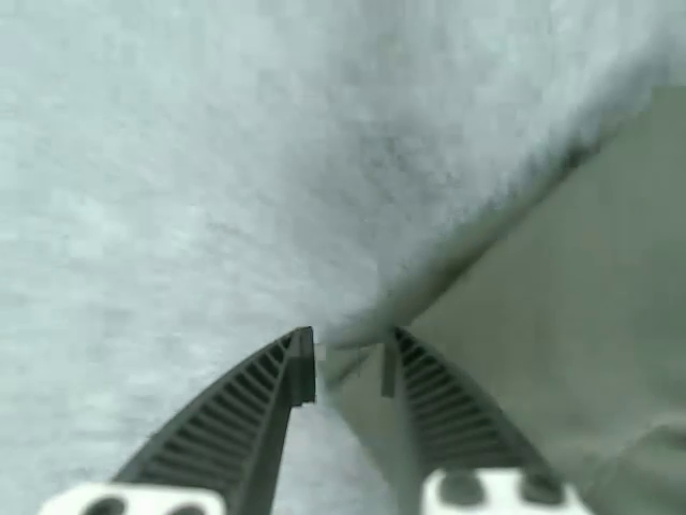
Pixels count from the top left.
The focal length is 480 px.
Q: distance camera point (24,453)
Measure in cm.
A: Point (24,453) sits about 20.8 centimetres away.
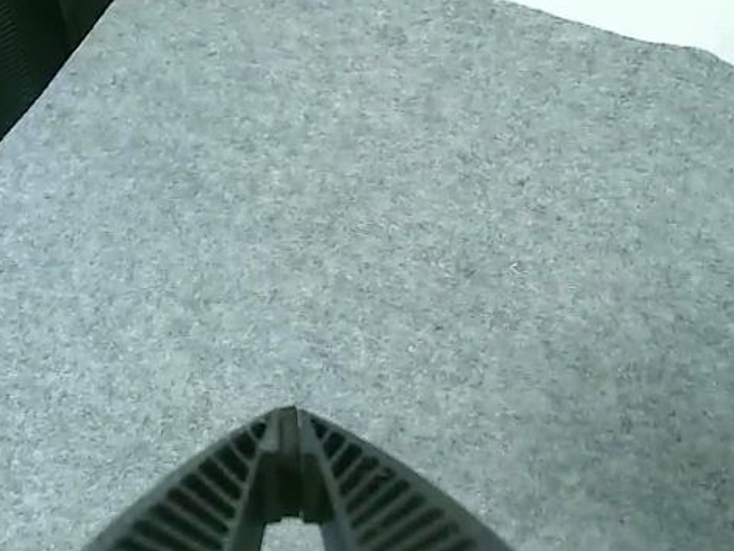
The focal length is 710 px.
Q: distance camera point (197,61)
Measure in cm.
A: Point (197,61) sits about 47.1 centimetres away.
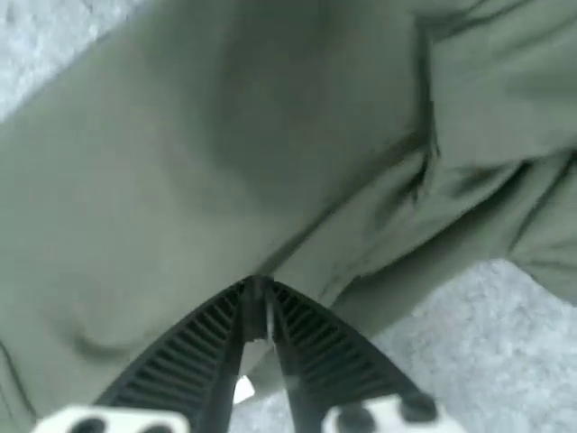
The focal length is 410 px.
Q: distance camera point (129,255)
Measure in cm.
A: Point (129,255) sits about 16.9 centimetres away.
